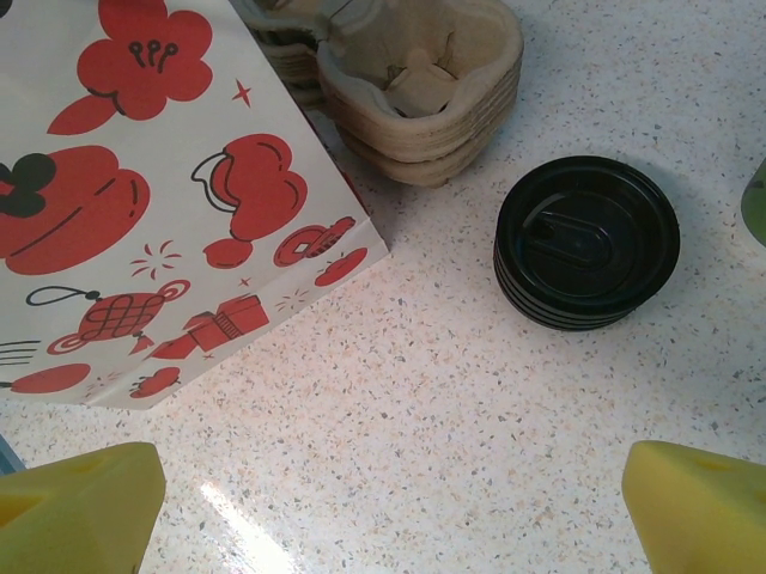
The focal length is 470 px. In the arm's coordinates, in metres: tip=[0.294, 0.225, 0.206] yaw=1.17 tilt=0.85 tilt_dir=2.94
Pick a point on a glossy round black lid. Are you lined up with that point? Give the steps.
Glossy round black lid: at (589, 239)
Spot straight below the gripper: (466, 471)
Offset right in the image ~ 0.077 m
Offset up in the image ~ 0.117 m
Image right, in the arm's axes = (cos(yaw), sin(yaw)) = (cos(1.17), sin(1.17)) = (0.390, 0.921)
Image up, in the arm's axes = (-sin(yaw), cos(yaw)) = (-0.921, 0.390)
Move = offset right * image right + offset up * image up = 0.077 * (0.390, 0.921) + 0.117 * (-0.921, 0.390) = (-0.078, 0.117) m
Goal = tip + move = (0.294, 0.225) + (-0.078, 0.117) = (0.216, 0.342) m
Distance to move = sqrt((-0.078)**2 + 0.117**2) = 0.141 m
Lined up (within 0.02 m)? 0.141 >= 0.02, so no
